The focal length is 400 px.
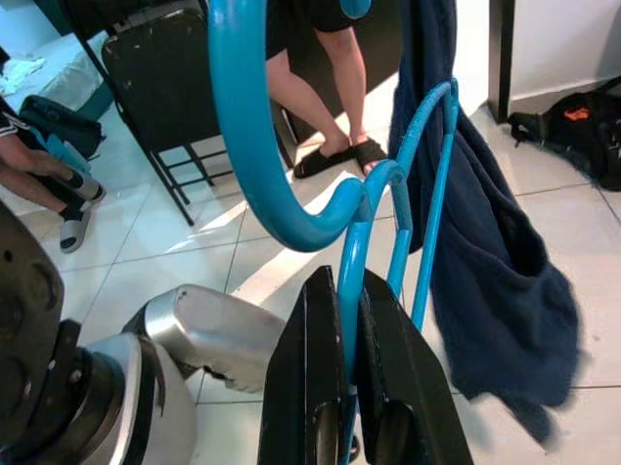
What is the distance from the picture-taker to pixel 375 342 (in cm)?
7.4

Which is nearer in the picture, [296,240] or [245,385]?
[296,240]

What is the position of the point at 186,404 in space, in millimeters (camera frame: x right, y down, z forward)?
(-100, 138, 318)

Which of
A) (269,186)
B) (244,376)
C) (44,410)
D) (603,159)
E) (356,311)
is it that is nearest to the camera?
(269,186)

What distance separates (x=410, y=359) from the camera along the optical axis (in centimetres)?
7.2

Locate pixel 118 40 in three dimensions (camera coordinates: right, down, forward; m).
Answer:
(-0.488, -0.489, 0.997)

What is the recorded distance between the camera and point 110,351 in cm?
27.7

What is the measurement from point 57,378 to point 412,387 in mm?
214

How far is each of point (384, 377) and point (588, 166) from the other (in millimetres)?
1212

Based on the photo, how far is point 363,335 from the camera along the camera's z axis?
0.256 feet

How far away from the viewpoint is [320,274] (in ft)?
0.302

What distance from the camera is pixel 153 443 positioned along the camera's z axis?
25.4 centimetres

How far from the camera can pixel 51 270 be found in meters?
0.206

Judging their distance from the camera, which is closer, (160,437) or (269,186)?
(269,186)

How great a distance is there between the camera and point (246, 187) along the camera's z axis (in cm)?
6.3

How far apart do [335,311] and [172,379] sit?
269mm

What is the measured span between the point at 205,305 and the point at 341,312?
327mm
